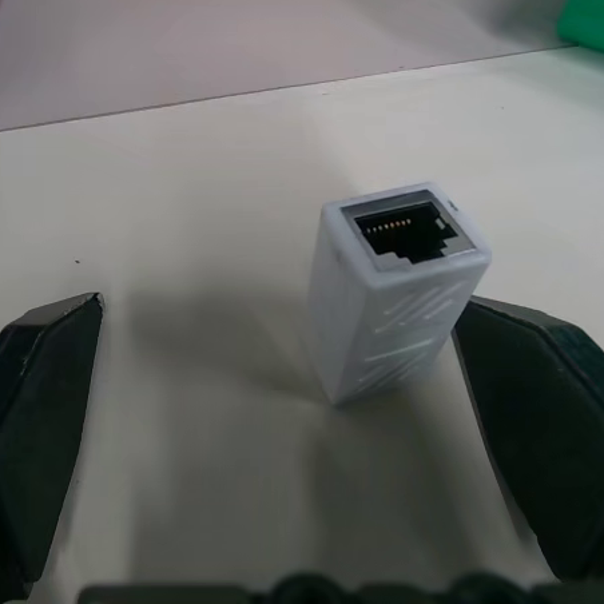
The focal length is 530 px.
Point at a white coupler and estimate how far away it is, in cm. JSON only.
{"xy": [396, 291], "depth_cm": 7.5}
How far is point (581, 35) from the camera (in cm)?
17.4
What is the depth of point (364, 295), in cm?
7.5
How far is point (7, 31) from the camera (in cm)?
17.5
